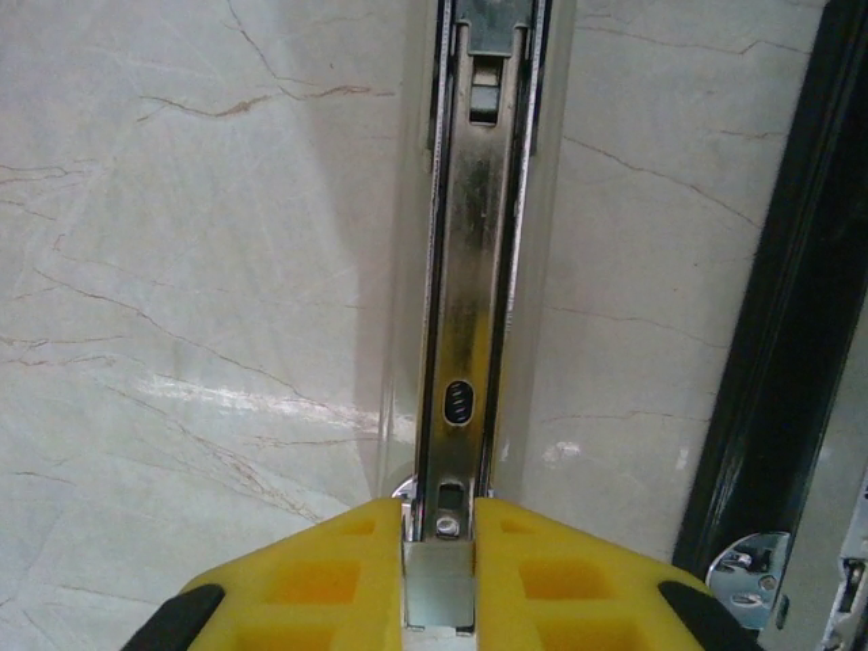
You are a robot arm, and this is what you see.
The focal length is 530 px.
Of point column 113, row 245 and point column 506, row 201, point column 113, row 245 is lower.
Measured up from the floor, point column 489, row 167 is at 30 mm.
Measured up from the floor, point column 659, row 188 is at 0 mm.
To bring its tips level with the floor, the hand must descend 43 mm.
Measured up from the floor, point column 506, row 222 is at 30 mm.
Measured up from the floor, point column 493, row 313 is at 31 mm.
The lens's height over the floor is 122 mm.
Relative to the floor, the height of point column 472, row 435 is 32 mm.
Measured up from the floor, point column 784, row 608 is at 22 mm.
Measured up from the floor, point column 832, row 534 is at 28 mm.
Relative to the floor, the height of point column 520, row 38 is 28 mm.
